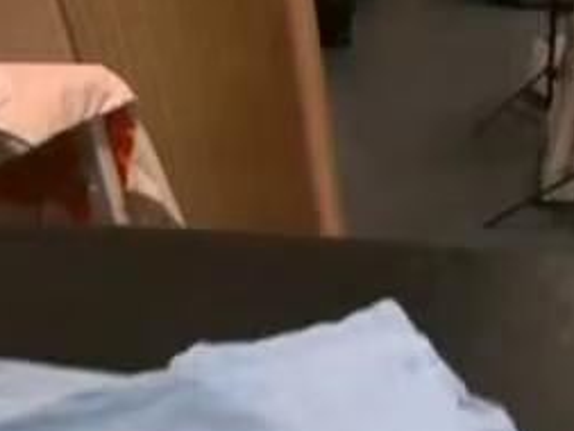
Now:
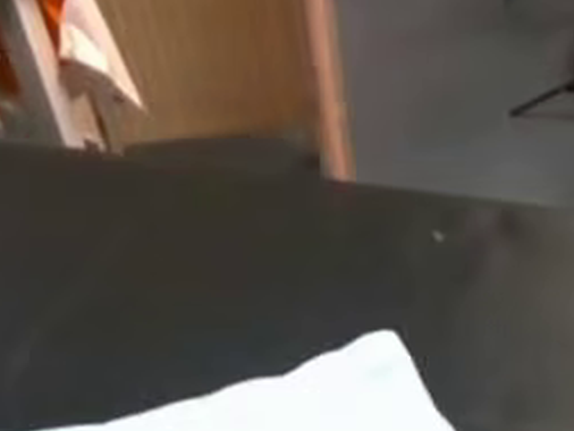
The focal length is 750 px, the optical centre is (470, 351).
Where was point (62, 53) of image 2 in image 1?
[127, 188]
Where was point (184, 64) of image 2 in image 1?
[204, 196]
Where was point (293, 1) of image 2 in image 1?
[295, 142]
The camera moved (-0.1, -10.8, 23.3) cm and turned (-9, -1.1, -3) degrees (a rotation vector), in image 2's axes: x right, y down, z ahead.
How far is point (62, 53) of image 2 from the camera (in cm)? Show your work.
Match in image 1: (127, 188)
Lens distortion: small
Corrected for the turn = (127, 188) rotated by (9, 1.1, 3) degrees = (140, 43)
Disparity in x = 140 − 62 = 78 px
Pixels from centre = 140 − 470 = -330 px
Depth = (focal length × move right − pixels from centre × move ahead) ÷ disparity = (750 × (-0.1) − (-330) × 23.3) ÷ 78 = (-75 − (-7689)) ÷ 78 = 7614 ÷ 78 = 97.6 cm
